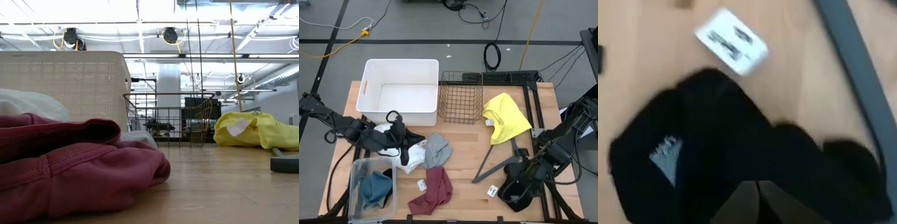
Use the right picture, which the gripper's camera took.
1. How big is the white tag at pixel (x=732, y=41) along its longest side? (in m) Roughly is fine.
0.05 metres
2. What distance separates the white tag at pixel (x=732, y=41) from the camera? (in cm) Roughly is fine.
27 centimetres
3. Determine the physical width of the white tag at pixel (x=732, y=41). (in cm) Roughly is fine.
3 centimetres
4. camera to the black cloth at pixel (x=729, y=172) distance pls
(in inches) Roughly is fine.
9 inches
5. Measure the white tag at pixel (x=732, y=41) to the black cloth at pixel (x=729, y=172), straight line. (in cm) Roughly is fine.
11 centimetres
